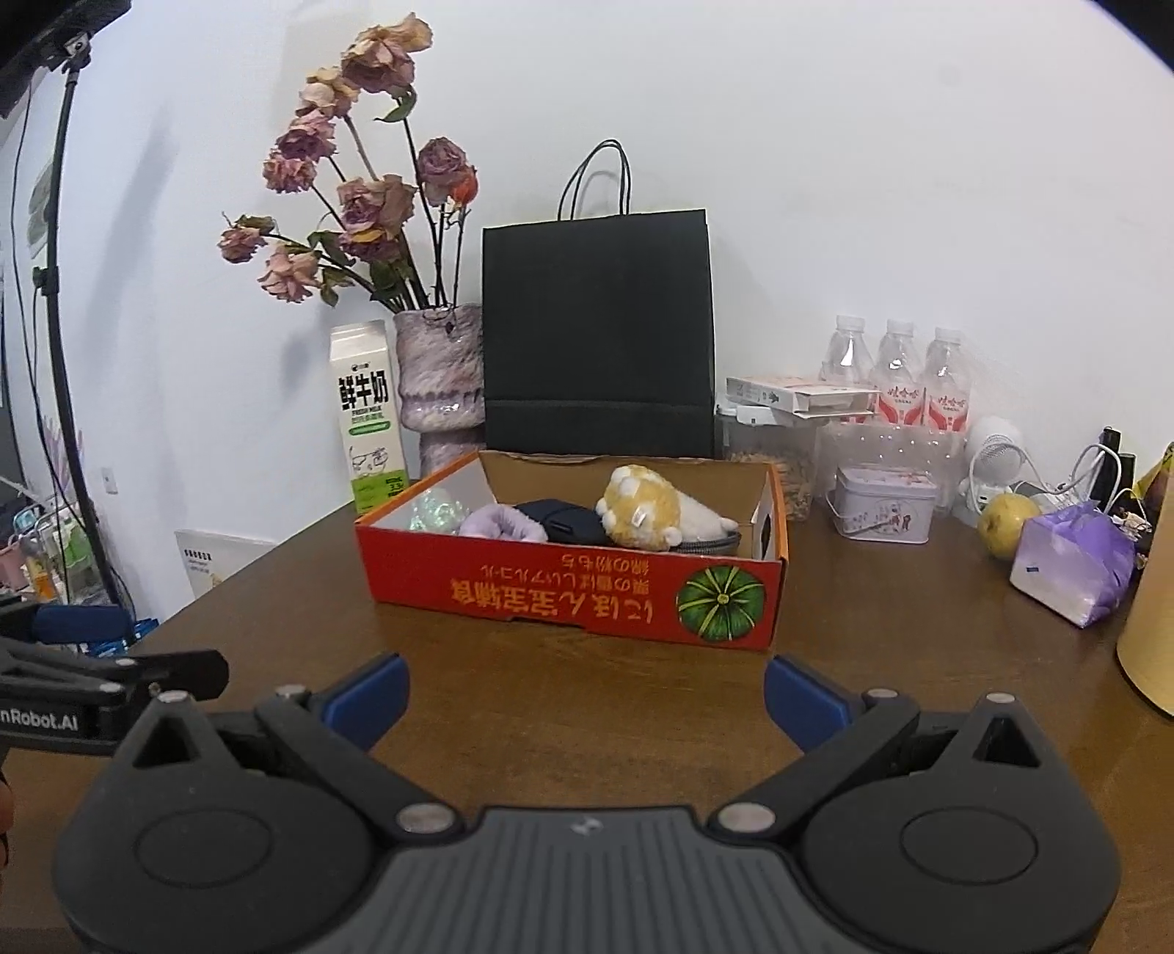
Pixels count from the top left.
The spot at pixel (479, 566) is 4.9 cm above the tabletop.
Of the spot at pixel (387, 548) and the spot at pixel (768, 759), the spot at pixel (768, 759) is lower.
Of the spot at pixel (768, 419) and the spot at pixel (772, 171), the spot at pixel (772, 171) is higher.
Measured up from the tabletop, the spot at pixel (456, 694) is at 0.0 cm.
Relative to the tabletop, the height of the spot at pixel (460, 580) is 3.5 cm.
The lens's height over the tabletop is 22.1 cm.
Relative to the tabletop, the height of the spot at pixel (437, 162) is 39.3 cm.
